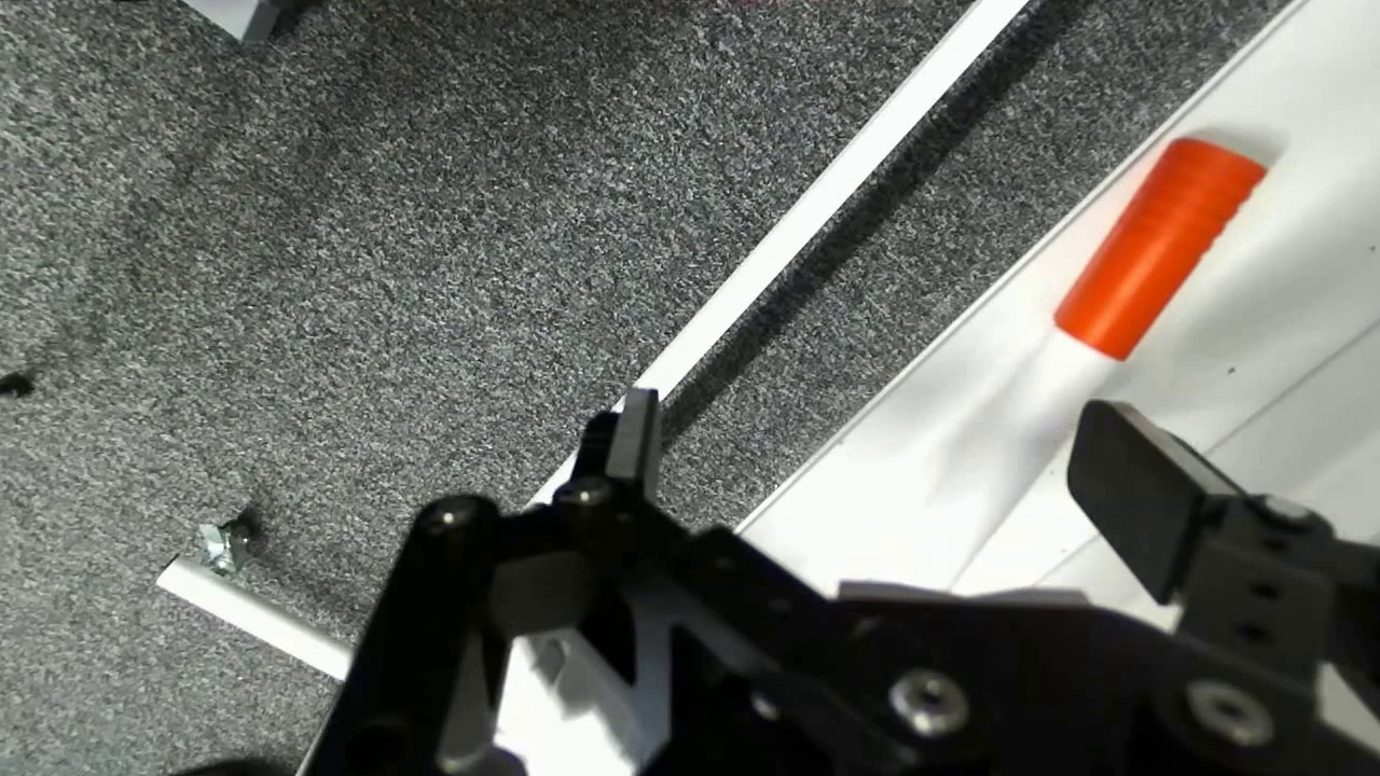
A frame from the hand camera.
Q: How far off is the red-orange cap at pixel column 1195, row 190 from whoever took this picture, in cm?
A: 15.1 cm
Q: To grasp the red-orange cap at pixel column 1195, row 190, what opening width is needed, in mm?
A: 19 mm
